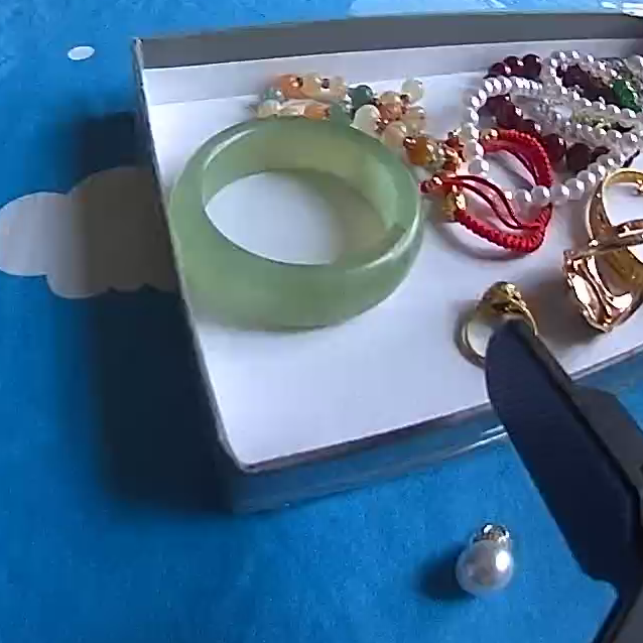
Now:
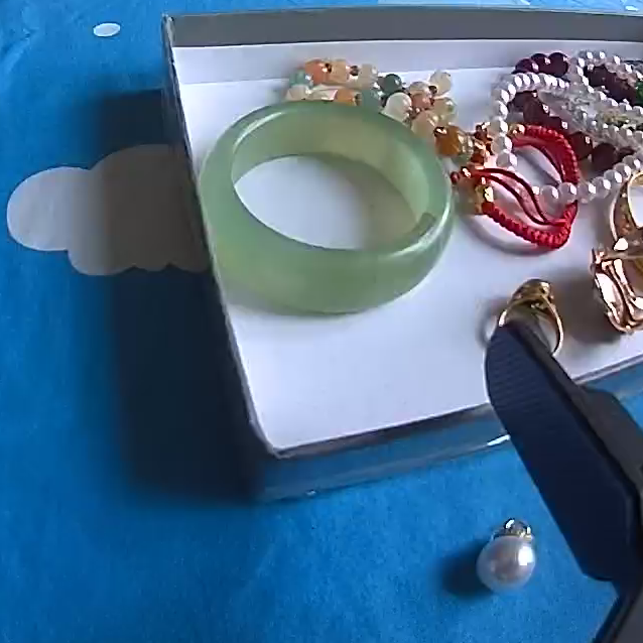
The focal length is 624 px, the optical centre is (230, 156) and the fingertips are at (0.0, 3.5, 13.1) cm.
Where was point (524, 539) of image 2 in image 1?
[502, 543]
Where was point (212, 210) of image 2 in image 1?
[181, 231]
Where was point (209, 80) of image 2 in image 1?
[179, 100]
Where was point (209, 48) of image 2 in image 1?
[179, 68]
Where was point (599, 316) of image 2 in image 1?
[574, 317]
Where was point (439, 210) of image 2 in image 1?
[409, 220]
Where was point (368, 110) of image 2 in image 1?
[337, 123]
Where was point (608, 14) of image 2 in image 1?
[582, 12]
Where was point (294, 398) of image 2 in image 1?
[265, 413]
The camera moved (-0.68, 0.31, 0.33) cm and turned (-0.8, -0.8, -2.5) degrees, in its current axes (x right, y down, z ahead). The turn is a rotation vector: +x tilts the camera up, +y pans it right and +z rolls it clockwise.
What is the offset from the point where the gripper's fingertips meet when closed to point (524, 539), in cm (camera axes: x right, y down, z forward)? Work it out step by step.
In image 1: (502, 543)
Lens distortion: too large to triangulate
Depth ≈ 10.9 cm
Right of the camera ≈ 6.6 cm
Down from the camera ≈ 8.6 cm
Offset = (right, down, depth) − fingertips = (6.6, 8.6, 10.9) − (0.0, 3.5, 13.1) = (6.6, 5.1, -2.2) cm
Between the fingers? no
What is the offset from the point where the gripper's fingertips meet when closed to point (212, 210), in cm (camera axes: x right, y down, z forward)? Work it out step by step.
In image 1: (181, 231)
Lens distortion: small
Without the rotation = (181, 231) rotated by (0.8, 0.8, 2.5) degrees = (187, 220)
Shift in x = 187 − 212 = -25 px
Pixels from centre = 187 − 230 = -43 px
Depth = (focal length × move right − pixels from centre × move ahead) ÷ shift = (624 × (-0.68) − (-43) × 0.33) ÷ (-25) = (-424.32 − (-14.19)) ÷ (-25) = -410.13 ÷ (-25) = 16.4 cm
Right of the camera = (x − centre x) × depth ÷ focal length = (212 − 230) × 16.4 ÷ 624 = -0.5 cm
Down from the camera = (y − centre y) × depth ÷ focal length = (210 − 156) × 16.4 ÷ 624 = 1.4 cm
Offset = (right, down, depth) − fingertips = (-0.5, 1.4, 16.4) − (0.0, 3.5, 13.1) = (-0.5, -2.1, 3.3) cm
Between the fingers? no
